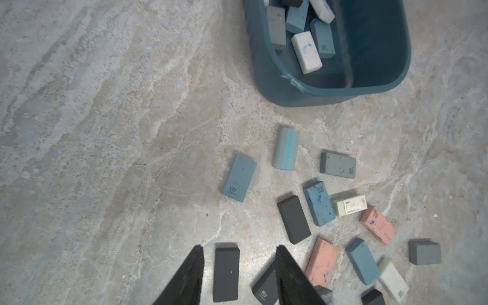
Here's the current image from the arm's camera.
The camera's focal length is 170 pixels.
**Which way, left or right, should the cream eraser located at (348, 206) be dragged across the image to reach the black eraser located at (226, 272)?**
left

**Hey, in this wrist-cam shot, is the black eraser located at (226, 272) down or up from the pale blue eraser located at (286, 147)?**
down

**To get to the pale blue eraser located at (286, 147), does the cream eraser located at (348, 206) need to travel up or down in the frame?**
up

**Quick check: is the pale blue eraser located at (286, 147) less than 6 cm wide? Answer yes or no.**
yes

